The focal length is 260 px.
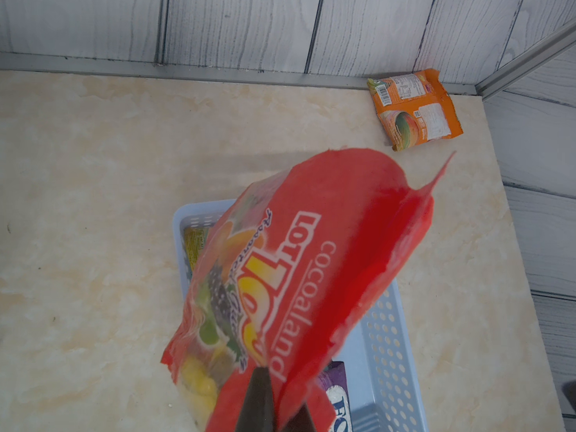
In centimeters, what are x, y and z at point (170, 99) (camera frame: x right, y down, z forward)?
(-16.5, -15.1, 35.8)

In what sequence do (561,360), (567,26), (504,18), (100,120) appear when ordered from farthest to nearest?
(561,360)
(567,26)
(504,18)
(100,120)

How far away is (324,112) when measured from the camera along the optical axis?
0.454 metres

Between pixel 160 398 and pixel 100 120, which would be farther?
pixel 100 120

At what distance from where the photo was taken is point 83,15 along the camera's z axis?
0.285 metres

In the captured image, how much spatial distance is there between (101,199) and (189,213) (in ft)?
0.444

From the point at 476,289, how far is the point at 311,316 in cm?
55.7

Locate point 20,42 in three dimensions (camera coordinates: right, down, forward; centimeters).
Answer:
(-31.9, -19.3, 29.3)

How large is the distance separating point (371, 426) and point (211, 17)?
1.807 feet

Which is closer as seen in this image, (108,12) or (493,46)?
(108,12)

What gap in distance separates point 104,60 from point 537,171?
777 mm

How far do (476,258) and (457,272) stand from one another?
0.192 feet

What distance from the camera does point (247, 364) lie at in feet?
0.282

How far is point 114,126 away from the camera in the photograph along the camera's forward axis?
1.064 feet

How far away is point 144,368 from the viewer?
286mm

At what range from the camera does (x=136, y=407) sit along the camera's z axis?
0.904 feet

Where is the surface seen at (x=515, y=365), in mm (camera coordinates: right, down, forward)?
(414, 257, 509)

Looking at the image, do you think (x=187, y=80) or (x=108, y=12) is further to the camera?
(x=187, y=80)

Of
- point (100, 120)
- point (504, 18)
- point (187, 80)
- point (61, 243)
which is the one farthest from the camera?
point (504, 18)

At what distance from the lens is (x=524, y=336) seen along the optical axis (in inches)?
20.92

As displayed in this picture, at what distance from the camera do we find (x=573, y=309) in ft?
1.810

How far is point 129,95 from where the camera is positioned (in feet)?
1.113

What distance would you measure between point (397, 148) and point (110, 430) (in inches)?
21.64
